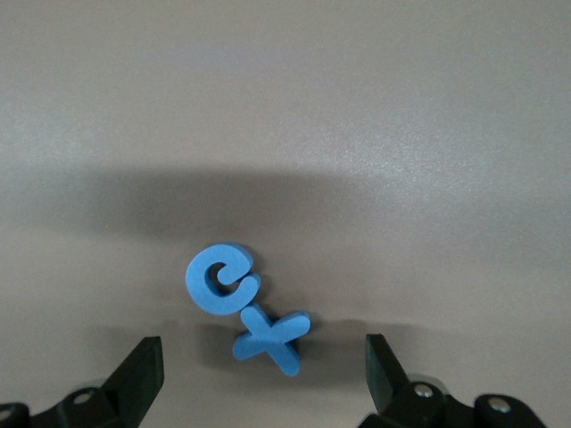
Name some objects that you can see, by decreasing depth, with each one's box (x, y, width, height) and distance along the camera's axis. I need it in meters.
blue letter x: [233, 303, 77, 73], 0.155 m
blue letter e: [186, 243, 75, 73], 0.152 m

